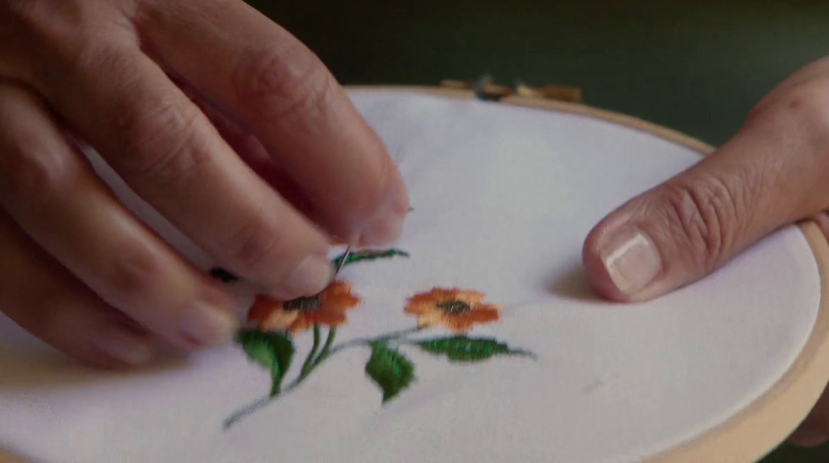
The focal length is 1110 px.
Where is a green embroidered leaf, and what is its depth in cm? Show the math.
Position in the image: (468, 348)
Endpoints: (414, 342), (533, 355)
Apparent span = √((533 − 414)² + (355 − 342)²) = 120 px
Real span ≈ 2.5 cm
Distance = focal length × real span / apparent span = 1110 × 2.5 / 120 = 23.1 cm
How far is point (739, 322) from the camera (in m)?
0.235
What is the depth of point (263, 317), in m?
0.244
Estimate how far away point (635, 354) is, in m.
0.225
